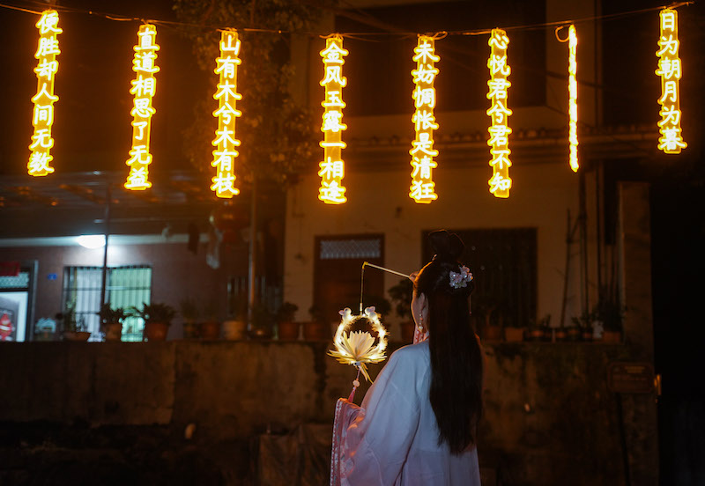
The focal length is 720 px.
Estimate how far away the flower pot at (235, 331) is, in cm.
875.8
